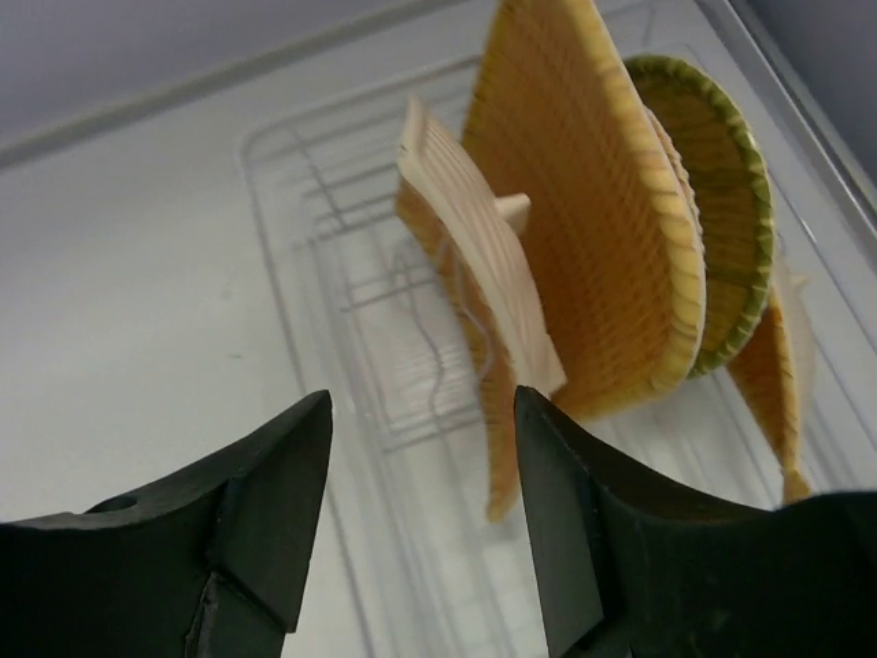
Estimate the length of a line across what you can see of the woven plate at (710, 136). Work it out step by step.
Real size ≈ 13.3 cm
Opposite edges: (684, 62), (744, 345)
Apparent size = √((744 - 684)² + (345 - 62)²) = 289 px
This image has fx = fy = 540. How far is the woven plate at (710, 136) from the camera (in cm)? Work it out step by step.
Distance = focal length × real size / apparent size = 540 × 13.3 / 289 = 24.9 cm
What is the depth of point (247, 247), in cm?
43.1
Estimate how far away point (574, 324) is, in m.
0.299
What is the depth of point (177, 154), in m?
0.464
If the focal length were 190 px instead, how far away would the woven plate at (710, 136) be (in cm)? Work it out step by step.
Distance = focal length × real size / apparent size = 190 × 13.3 / 289 = 8.7 cm
